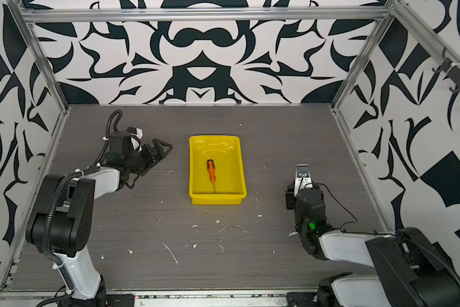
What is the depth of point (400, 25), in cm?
87.3
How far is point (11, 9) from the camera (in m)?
0.924
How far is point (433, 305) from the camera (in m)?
0.424
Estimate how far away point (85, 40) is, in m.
1.047
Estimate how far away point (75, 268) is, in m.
0.559
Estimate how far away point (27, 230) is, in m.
0.493
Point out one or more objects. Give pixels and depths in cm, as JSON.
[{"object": "orange handled screwdriver", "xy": [210, 163], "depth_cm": 102.4}, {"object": "yellow plastic bin", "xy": [225, 151], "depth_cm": 108.1}]
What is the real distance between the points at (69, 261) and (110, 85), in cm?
81.1
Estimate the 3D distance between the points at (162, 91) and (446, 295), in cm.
103.6
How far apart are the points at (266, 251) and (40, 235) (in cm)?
63.1
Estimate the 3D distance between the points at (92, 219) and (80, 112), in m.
0.788
